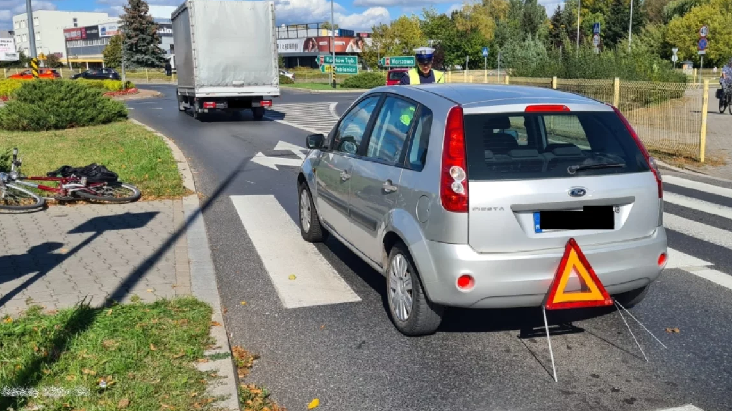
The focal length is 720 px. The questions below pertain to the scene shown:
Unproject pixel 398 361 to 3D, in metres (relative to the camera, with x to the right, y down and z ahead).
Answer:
(0.20, 0.98, 4.49)

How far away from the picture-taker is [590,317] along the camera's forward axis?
207 inches

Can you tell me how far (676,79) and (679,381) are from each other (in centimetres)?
2073

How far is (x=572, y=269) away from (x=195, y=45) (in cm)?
1975

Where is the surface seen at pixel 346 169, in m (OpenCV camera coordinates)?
(-0.16, -0.29, 5.89)

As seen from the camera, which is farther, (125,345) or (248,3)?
(248,3)

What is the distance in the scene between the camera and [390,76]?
129 feet

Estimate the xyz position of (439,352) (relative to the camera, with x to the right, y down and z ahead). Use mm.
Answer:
(475, 953, 4635)

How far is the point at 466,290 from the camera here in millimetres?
4278

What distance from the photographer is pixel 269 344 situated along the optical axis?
480cm

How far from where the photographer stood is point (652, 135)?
14.9 meters

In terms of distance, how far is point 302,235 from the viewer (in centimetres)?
770

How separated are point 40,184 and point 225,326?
17.7 ft

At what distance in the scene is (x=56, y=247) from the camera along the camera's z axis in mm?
7017

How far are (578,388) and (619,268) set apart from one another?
0.84 meters

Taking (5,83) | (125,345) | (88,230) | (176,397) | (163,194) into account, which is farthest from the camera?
(5,83)

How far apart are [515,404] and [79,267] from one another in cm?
414

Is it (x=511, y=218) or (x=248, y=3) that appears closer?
(x=511, y=218)

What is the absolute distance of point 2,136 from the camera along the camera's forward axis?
17679 millimetres

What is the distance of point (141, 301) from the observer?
543cm

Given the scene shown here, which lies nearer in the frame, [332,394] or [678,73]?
[332,394]

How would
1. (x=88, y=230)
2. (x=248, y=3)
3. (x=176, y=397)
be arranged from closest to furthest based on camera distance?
1. (x=176, y=397)
2. (x=88, y=230)
3. (x=248, y=3)

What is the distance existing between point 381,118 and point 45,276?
10.3 ft
